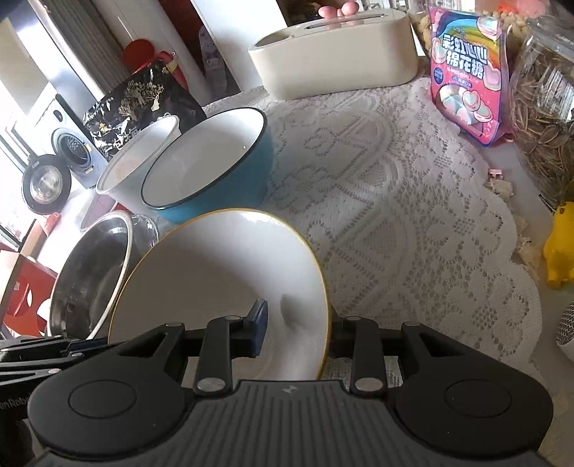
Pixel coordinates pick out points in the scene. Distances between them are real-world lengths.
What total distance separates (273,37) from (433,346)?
1.582ft

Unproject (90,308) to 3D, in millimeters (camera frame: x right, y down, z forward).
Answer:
(-253, 84, 262)

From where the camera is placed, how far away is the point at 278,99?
39.0 cm

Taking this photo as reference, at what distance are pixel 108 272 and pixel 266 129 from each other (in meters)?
0.259

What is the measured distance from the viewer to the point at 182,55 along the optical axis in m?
1.269

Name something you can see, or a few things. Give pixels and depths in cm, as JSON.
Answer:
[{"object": "steel bowl", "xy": [93, 272], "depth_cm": 27.5}, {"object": "yellow-rimmed bowl", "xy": [222, 280], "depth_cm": 16.0}]

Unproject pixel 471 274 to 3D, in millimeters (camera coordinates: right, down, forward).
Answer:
(125, 23, 153)

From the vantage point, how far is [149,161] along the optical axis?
260mm

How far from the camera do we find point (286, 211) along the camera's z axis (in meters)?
0.249

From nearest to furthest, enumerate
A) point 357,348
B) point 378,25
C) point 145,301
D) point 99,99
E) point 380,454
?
1. point 380,454
2. point 357,348
3. point 145,301
4. point 378,25
5. point 99,99

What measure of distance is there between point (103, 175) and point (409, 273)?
404 mm

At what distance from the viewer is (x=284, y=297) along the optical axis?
0.444 feet

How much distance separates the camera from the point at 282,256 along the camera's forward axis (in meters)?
0.134

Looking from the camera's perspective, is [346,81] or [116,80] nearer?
[346,81]

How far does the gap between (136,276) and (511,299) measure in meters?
0.249

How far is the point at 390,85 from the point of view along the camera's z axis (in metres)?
0.310

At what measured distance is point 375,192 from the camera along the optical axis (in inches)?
8.79

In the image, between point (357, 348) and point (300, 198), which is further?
point (300, 198)
